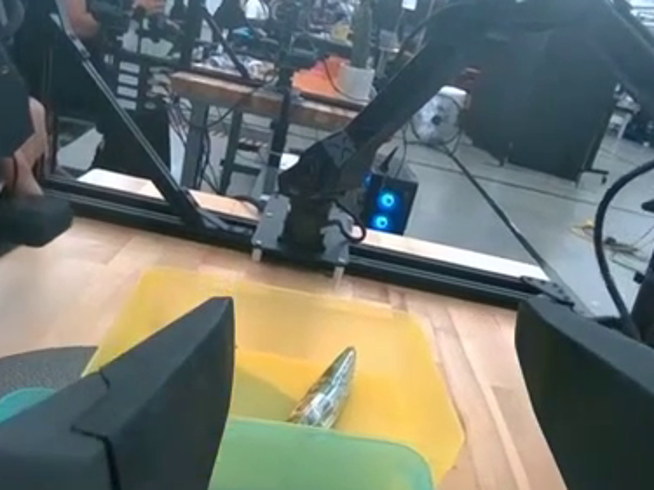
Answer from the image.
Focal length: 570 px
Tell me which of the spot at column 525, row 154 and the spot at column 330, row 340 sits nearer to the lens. The spot at column 330, row 340
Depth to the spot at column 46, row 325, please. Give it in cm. 51 cm
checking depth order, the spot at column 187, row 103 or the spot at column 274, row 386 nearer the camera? The spot at column 274, row 386
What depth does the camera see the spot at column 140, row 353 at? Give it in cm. 8 cm
